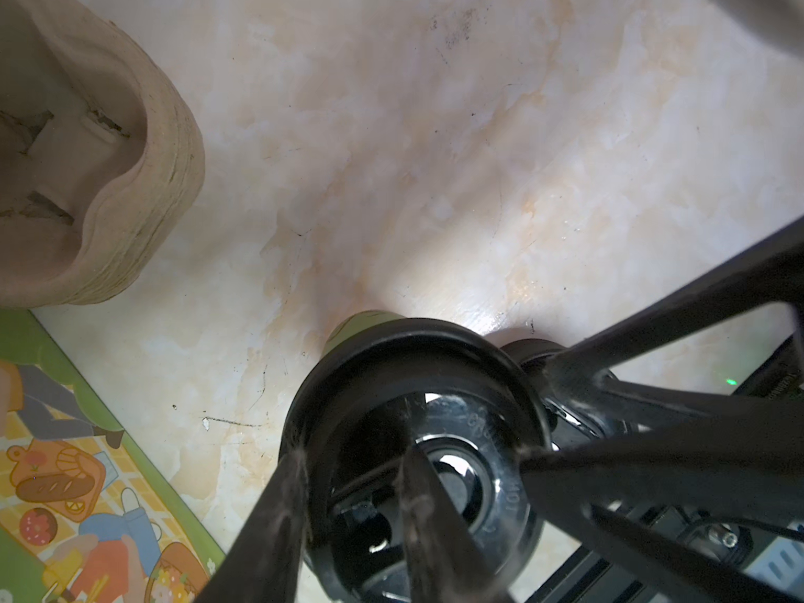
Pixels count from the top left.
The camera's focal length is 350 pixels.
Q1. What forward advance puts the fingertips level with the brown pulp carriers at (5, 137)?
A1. Approx. 10.6 centimetres.

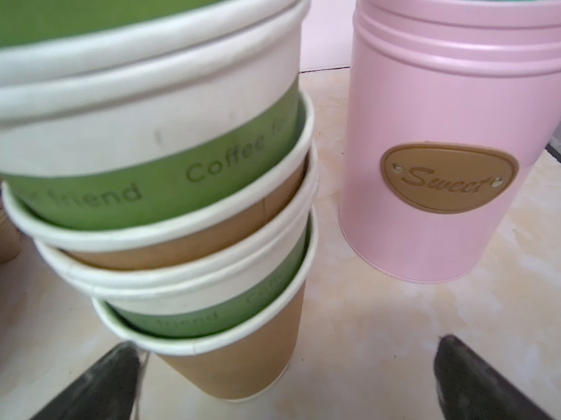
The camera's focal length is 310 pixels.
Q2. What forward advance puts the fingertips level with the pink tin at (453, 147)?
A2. Approx. 5.9 centimetres.

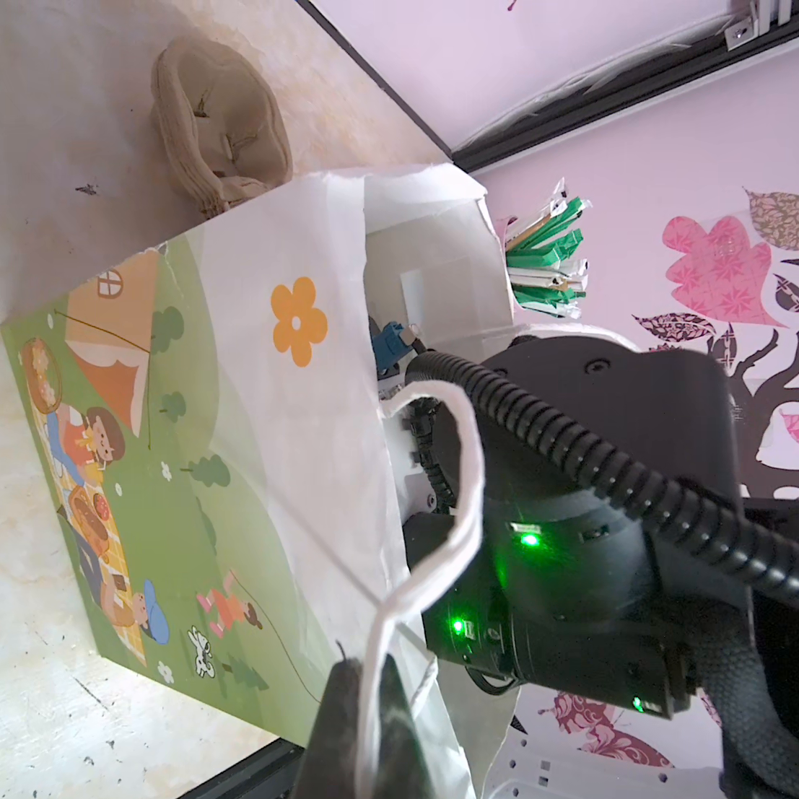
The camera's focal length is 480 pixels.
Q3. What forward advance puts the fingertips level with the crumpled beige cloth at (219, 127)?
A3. Approx. 39.7 centimetres.

